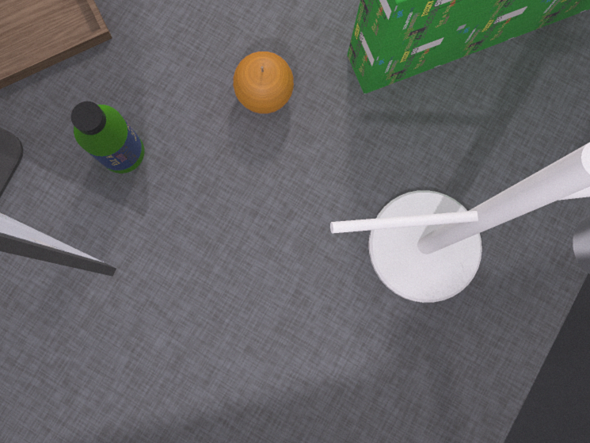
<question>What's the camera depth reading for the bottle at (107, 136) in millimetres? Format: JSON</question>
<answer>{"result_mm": 577}</answer>
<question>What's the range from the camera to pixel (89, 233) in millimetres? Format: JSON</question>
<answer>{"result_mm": 662}</answer>
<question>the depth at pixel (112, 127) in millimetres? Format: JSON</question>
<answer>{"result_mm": 579}</answer>
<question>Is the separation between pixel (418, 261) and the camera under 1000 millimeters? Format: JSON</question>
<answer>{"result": true}</answer>
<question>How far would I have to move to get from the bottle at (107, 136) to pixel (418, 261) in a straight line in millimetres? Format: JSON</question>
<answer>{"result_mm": 359}</answer>
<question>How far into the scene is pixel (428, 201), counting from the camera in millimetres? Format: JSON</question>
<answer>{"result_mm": 661}</answer>
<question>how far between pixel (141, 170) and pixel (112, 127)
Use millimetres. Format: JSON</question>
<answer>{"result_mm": 102}</answer>
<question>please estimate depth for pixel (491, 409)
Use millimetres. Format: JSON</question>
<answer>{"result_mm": 639}</answer>
